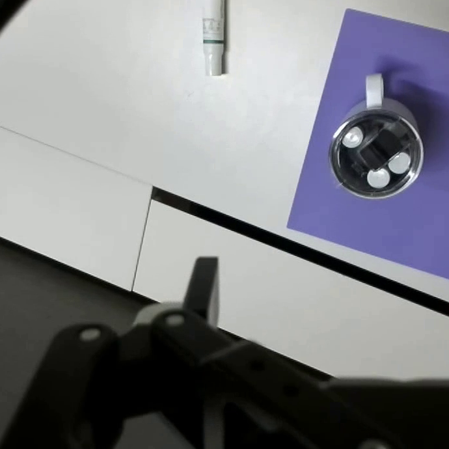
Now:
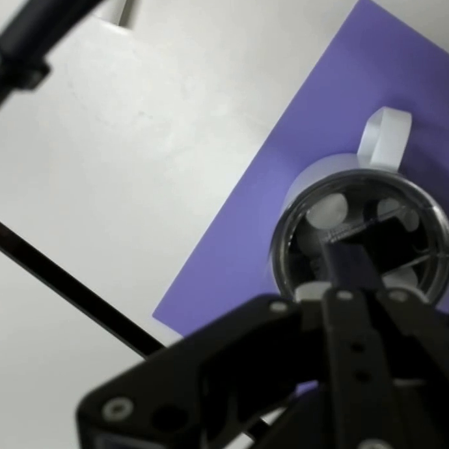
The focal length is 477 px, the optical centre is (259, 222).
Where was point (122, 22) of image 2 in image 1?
[222, 72]
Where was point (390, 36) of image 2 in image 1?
[369, 26]
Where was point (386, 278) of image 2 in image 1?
[393, 162]
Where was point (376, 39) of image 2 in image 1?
[362, 30]
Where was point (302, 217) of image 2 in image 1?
[342, 144]
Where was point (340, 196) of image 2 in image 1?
[356, 128]
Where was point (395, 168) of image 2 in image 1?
[380, 104]
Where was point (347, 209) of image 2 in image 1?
[362, 133]
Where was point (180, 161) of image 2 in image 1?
[275, 136]
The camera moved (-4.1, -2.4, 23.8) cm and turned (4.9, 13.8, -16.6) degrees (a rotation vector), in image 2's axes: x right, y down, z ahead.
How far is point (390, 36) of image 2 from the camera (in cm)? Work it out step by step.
Match in image 1: (369, 26)
Lens distortion: small
Without the rotation = (369, 26) rotated by (-4.9, -13.8, 16.6) degrees = (294, 99)
Disparity in x = 294 - 390 = -96 px
Pixels from centre = 294 - 259 = 35 px
Depth = (focal length × move right - pixels from centre × move ahead) / disparity = (477 × (-4.1) - 35 × 23.8) / (-96) = (-1955.7 - 833) / (-96) = -2788.7 / (-96) = 29.0 cm
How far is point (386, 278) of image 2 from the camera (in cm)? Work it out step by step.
Match in image 1: (393, 162)
Lens distortion: small
Without the rotation = (393, 162) rotated by (-4.9, -13.8, 16.6) degrees = (281, 227)
Disparity in x = 281 - 386 = -105 px
Pixels from centre = 281 - 259 = 22 px
Depth = (focal length × move right - pixels from centre × move ahead) / disparity = (477 × (-4.1) - 22 × 23.8) / (-105) = (-1955.7 - 523.6) / (-105) = -2479.3 / (-105) = 23.6 cm
